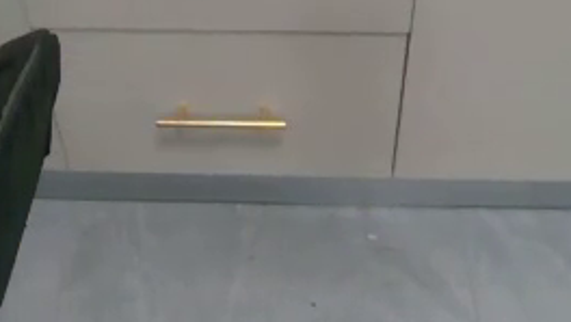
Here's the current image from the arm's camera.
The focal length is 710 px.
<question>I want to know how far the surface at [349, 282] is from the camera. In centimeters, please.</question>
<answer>89.1</answer>
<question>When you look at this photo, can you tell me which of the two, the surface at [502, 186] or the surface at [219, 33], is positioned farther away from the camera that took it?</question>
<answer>surface at [502, 186]</answer>
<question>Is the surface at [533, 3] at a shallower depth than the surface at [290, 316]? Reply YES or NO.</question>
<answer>YES</answer>
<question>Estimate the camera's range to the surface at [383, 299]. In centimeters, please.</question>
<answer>87.8</answer>
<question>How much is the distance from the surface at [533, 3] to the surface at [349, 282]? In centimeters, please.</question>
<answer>39.6</answer>
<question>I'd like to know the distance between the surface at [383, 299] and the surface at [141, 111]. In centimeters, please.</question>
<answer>37.7</answer>
